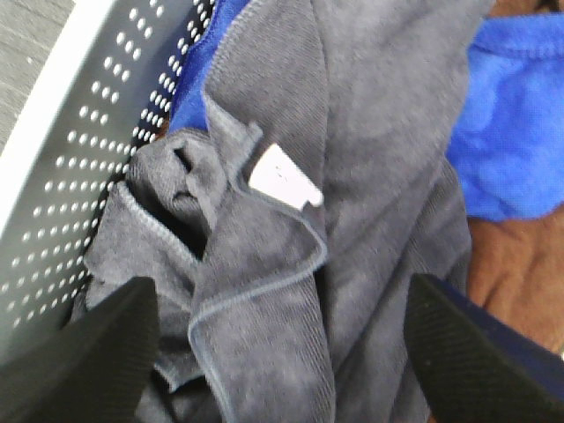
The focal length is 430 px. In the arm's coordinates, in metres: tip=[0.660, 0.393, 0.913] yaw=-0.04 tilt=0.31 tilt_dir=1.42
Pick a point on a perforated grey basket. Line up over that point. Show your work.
Perforated grey basket: pixel (112, 70)
Going straight down, the gripper lands at: (270, 250)
Error right in the picture ≈ -0.064 m
Error up in the picture ≈ 0.075 m
Picture right, in the arm's axes = (cos(yaw), sin(yaw)) = (cos(-0.04), sin(-0.04)) = (0.999, -0.040)
Picture up, in the arm's axes = (-sin(yaw), cos(yaw)) = (0.040, 0.999)
Move = error right × picture right + error up × picture up = -0.064 × (0.999, -0.040) + 0.075 × (0.040, 0.999) = (-0.061, 0.077) m
Target = tip + move = (0.660, 0.393) + (-0.061, 0.077) = (0.599, 0.470) m
Distance to move = √((-0.061)² + 0.077²) = 0.098 m
Lined up before the move (within 0.02 m)? 0.098 ≥ 0.02, so no
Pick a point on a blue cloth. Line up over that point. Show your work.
Blue cloth: pixel (506, 150)
Going straight down, the gripper lands at: (270, 250)
Error right in the picture ≈ 0.124 m
Error up in the picture ≈ 0.050 m
Picture right, in the arm's axes = (cos(yaw), sin(yaw)) = (cos(-0.04), sin(-0.04)) = (0.999, -0.040)
Picture up, in the arm's axes = (-sin(yaw), cos(yaw)) = (0.040, 0.999)
Move = error right × picture right + error up × picture up = 0.124 × (0.999, -0.040) + 0.050 × (0.040, 0.999) = (0.126, 0.045) m
Target = tip + move = (0.660, 0.393) + (0.126, 0.045) = (0.786, 0.438) m
Distance to move = √(0.126² + 0.045²) = 0.134 m
Lined up before the move (within 0.02 m)? 0.134 ≥ 0.02, so no
